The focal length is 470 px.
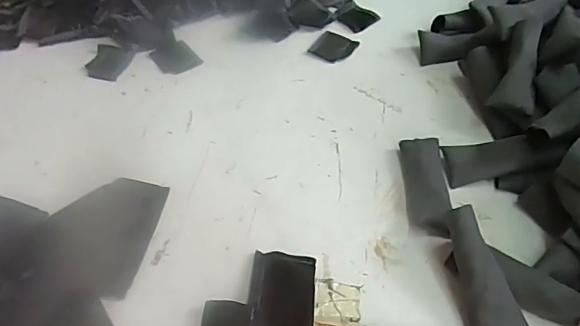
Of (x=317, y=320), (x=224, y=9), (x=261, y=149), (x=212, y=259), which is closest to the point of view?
(x=317, y=320)

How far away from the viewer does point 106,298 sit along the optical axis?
14.84 inches

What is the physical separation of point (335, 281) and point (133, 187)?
21.5 centimetres

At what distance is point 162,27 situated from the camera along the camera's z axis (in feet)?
2.00

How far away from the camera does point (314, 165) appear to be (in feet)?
1.55

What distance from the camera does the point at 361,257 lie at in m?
0.41

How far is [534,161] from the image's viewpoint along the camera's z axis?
0.44m

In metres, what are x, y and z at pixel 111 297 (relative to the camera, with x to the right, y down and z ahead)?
(-0.145, 0.109, 0.378)

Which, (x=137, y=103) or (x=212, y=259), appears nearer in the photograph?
(x=212, y=259)

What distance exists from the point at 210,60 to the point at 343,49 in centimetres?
16.9

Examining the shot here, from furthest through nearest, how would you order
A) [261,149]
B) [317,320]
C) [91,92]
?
[91,92]
[261,149]
[317,320]

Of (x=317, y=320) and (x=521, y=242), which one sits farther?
(x=521, y=242)

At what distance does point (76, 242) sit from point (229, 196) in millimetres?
140

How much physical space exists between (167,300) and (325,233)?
14.7cm

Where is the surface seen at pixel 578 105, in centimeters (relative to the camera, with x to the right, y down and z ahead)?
(26.6, -5.3, 42.8)

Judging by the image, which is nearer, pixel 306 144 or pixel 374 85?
pixel 306 144

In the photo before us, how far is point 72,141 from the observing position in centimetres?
48.9

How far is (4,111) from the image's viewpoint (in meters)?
0.52

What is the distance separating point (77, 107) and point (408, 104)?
0.38 m

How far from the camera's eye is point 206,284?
387 millimetres

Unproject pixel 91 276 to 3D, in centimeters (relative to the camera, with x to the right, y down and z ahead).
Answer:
(-16.6, 9.4, 38.8)

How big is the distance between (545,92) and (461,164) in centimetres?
11.0

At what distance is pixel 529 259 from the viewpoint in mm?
416
